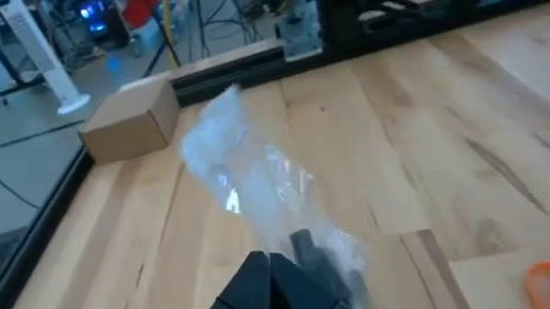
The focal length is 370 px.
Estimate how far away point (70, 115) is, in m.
2.994
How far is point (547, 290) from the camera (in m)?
0.203
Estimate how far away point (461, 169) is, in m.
0.292
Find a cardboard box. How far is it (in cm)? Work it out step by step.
Position in the image: (131, 124)
Endpoints: (82, 139), (179, 107)
Apparent size = √((179 − 82)² + (139 − 107)²) = 102 px
Physical size ≈ 13.7 cm
Distance from the camera = focal length × physical size / apparent size = 370 × 13.7 / 102 = 49.7 cm
